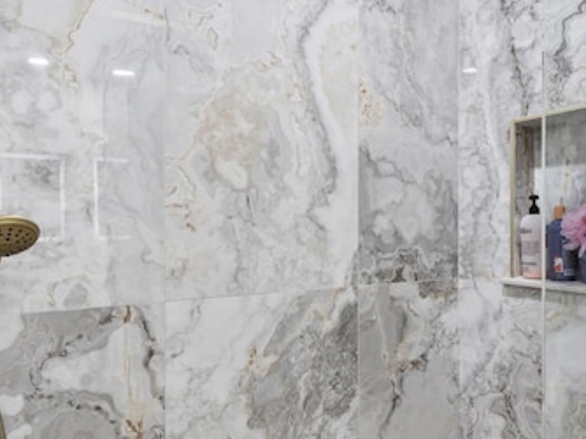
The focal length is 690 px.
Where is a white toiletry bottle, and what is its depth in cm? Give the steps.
Location: (530, 241)
Opposite edges: (530, 278), (532, 195)
Apparent size = √((532 - 530)² + (278 - 195)²) = 83 px
True size ≈ 19.6 cm
Depth = focal length × true size / apparent size = 690 × 19.6 / 83 = 162.9 cm
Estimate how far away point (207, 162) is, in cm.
143.6
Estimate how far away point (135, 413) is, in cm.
134.4
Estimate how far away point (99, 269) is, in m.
1.302
